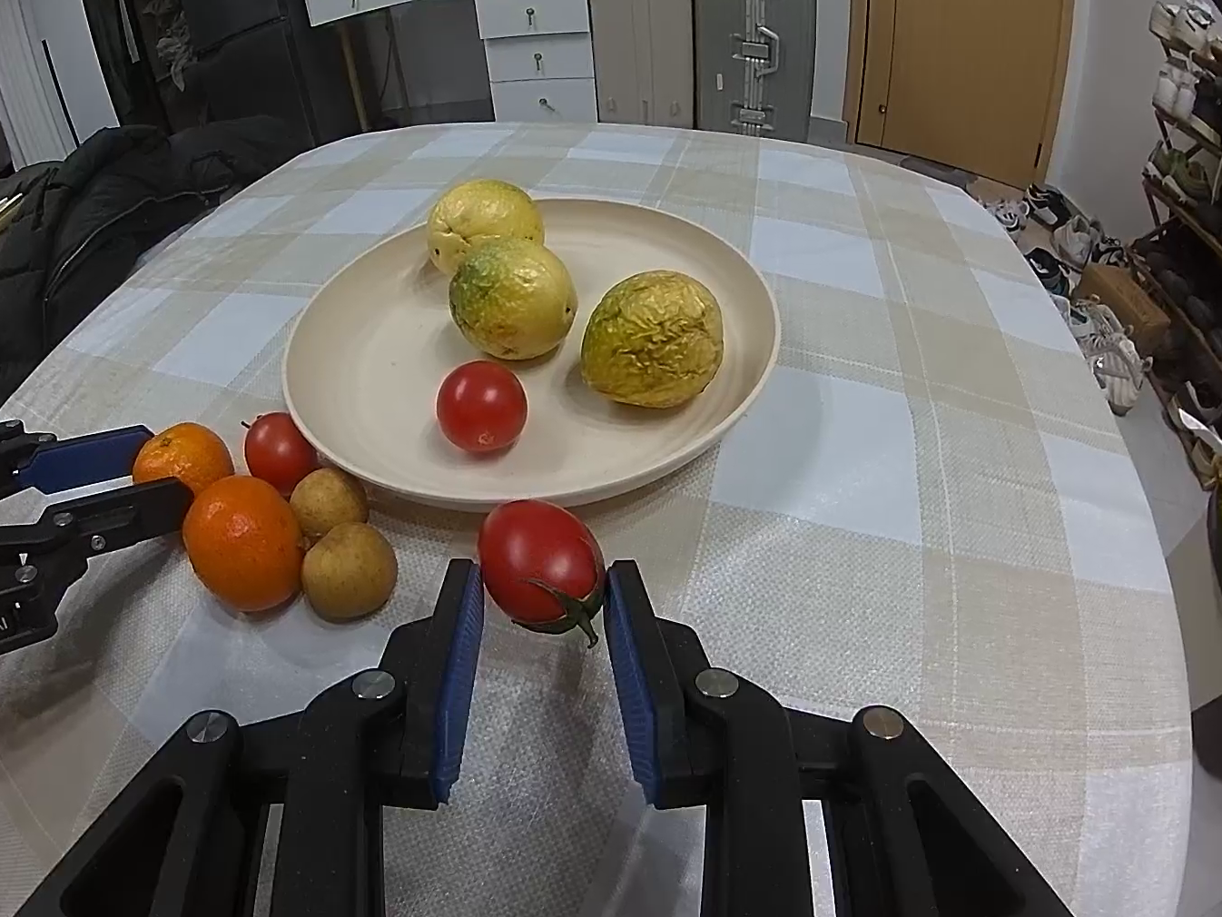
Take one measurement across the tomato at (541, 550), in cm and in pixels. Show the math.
Actual size: about 2.8 cm
Edges: (541, 502), (541, 632)
Apparent size = 632 - 502 = 130 px
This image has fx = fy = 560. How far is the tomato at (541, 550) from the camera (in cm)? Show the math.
Depth = focal length * actual size / apparent size = 560 * 2.8 / 130 = 12.1 cm
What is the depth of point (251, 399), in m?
0.233
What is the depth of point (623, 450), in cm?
18.5
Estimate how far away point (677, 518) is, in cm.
17.0
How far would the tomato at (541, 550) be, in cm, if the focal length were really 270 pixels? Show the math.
Depth = focal length * actual size / apparent size = 270 * 2.8 / 130 = 5.8 cm
